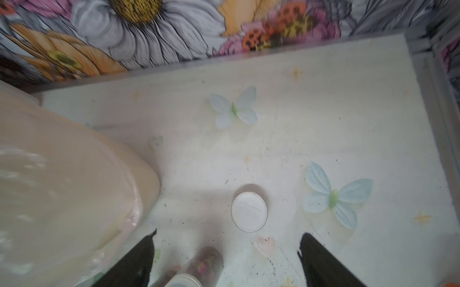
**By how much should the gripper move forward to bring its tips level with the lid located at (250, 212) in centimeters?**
Around 14.9 centimetres.

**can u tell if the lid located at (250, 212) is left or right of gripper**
Right.

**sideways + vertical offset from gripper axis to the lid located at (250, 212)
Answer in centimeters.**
Right 4.2 centimetres / down 13.5 centimetres.

